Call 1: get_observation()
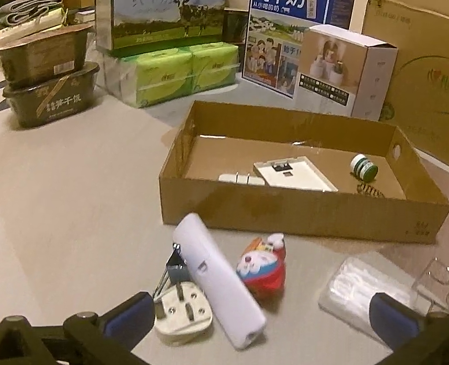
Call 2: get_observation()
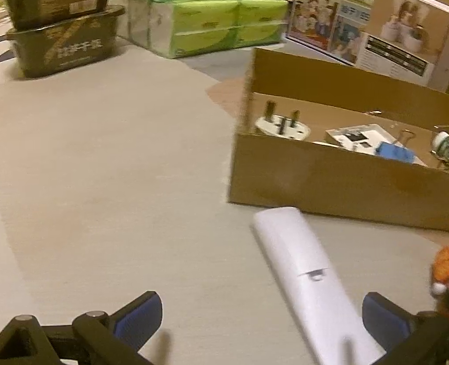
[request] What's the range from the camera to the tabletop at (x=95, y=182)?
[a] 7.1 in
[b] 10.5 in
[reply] [b] 10.5 in
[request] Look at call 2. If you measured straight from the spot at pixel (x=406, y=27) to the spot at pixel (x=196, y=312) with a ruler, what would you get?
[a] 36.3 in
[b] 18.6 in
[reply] [b] 18.6 in
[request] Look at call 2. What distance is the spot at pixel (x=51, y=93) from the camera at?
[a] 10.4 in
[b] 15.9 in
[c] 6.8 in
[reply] [b] 15.9 in
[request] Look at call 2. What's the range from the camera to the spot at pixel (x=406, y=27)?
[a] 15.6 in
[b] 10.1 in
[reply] [a] 15.6 in
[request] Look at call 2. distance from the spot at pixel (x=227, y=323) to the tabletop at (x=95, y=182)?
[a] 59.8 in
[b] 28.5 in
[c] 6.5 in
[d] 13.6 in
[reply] [c] 6.5 in
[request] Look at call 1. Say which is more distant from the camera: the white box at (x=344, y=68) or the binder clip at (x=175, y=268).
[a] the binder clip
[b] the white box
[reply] [b] the white box
